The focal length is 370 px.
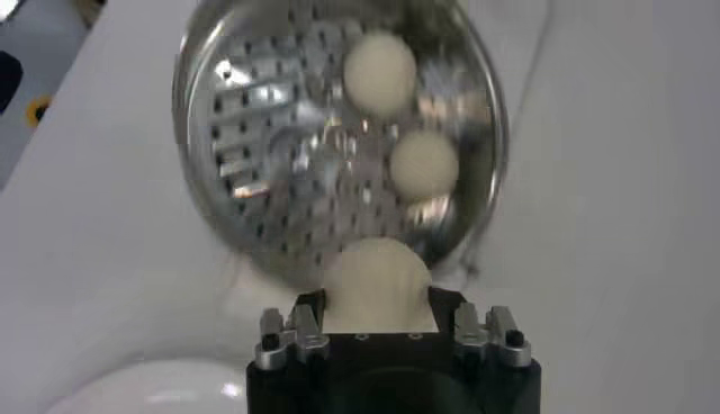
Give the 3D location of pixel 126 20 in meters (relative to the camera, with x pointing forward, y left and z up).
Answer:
(0.435, 0.280, 0.229)

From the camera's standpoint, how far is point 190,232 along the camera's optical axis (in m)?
0.45

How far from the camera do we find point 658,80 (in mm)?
498

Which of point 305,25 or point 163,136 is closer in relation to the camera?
point 305,25

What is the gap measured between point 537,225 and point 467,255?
11.9 cm

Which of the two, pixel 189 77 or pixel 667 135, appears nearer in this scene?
pixel 189 77

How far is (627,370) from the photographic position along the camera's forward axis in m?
0.48

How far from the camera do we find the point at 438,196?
1.234 feet

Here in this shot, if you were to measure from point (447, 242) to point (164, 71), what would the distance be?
0.39 meters

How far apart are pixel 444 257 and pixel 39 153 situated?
0.44m

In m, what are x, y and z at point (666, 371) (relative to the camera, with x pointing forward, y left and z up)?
(0.472, -0.391, -0.203)

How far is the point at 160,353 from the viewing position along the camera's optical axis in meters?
0.43

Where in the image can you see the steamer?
(271,215)

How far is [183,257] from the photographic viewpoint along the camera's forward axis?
44.9cm

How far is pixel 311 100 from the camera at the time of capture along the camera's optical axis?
0.36 metres

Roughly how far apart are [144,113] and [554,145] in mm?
577

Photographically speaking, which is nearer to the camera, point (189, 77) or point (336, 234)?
point (189, 77)

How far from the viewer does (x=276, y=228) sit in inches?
13.73
